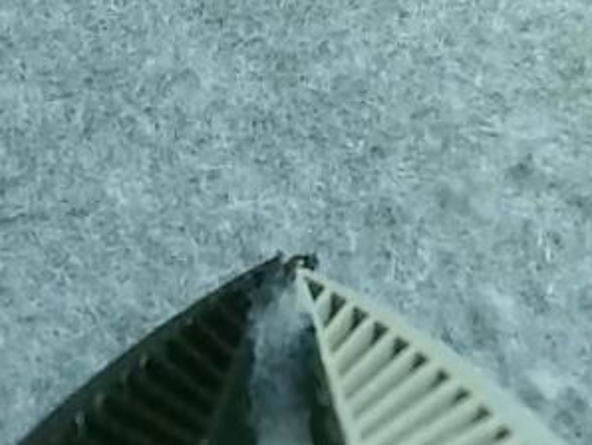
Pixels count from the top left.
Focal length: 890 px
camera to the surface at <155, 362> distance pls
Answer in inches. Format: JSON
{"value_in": 4.5}
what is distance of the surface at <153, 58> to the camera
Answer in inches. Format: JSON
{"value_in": 7.1}
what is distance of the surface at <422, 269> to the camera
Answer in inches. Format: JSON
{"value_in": 6.7}
